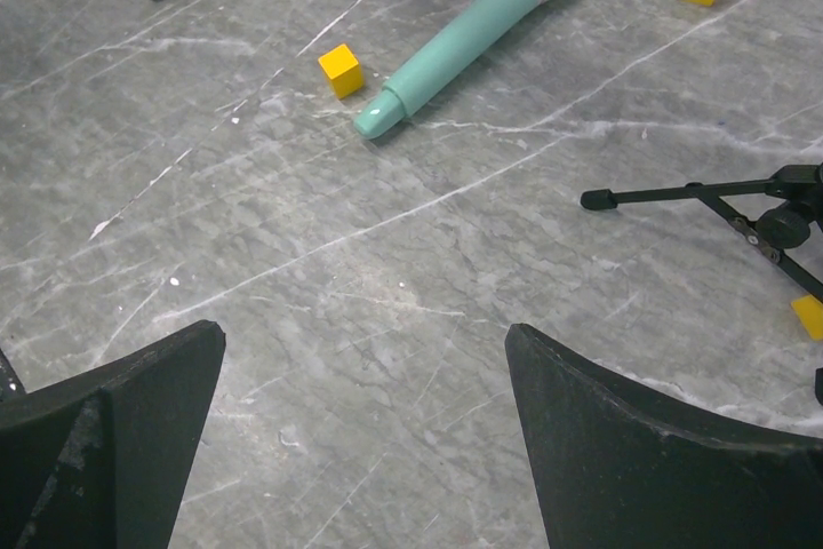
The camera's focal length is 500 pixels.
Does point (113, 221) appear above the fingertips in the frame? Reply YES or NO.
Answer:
YES
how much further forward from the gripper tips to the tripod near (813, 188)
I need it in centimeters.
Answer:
10.5 cm
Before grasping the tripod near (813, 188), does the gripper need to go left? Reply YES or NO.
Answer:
NO
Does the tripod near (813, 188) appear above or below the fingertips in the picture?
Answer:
above
